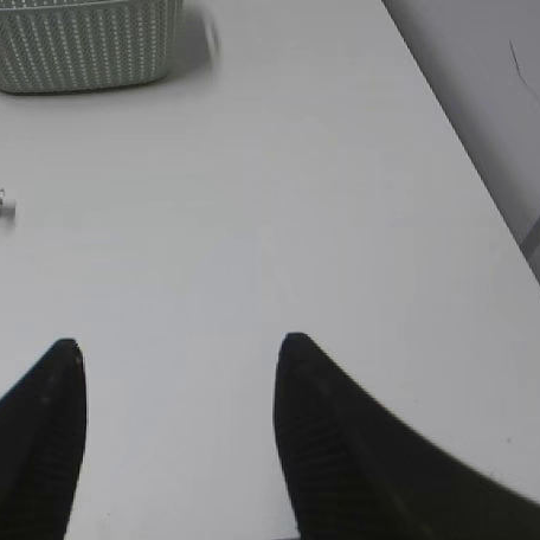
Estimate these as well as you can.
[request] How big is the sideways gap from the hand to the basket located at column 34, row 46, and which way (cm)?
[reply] left by 11.6 cm
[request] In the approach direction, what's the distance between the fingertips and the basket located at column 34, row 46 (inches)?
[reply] 16.7 in
